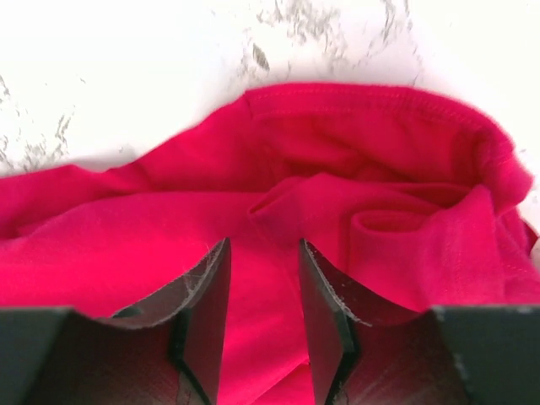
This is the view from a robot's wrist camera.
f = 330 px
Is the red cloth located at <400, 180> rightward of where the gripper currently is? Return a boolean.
true
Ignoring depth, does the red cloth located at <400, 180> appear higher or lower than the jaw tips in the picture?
higher
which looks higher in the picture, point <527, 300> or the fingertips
the fingertips
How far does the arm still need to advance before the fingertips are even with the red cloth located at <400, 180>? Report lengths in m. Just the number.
0.034
